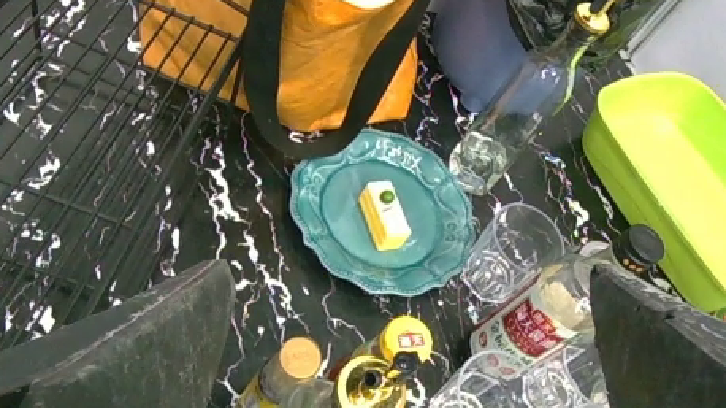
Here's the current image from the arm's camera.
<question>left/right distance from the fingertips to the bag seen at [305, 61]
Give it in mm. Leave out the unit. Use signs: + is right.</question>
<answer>-96</answer>
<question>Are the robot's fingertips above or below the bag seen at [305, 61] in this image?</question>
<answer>below</answer>
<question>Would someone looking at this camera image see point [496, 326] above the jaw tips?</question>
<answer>no</answer>
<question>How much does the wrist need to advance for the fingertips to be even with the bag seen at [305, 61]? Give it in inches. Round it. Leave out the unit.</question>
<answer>14</answer>
